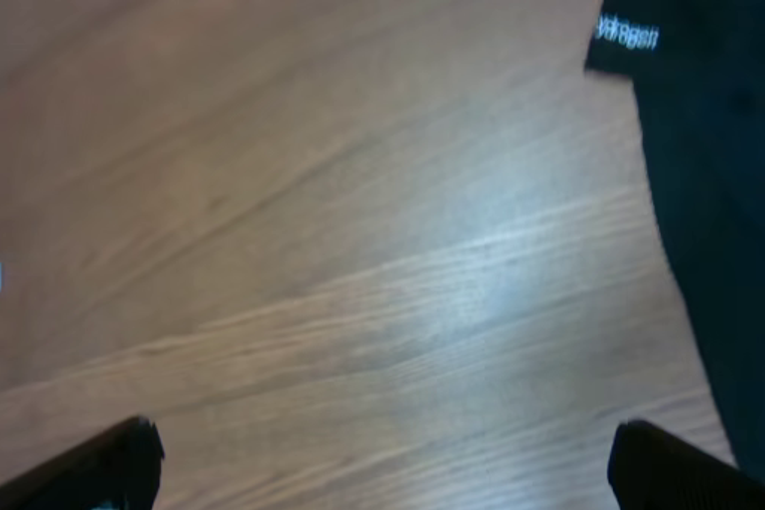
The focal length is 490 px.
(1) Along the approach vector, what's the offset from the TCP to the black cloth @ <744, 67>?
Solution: 298 mm.
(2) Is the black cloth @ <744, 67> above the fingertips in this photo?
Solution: Yes.
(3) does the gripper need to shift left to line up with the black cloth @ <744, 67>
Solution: No.
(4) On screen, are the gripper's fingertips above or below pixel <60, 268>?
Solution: Below.
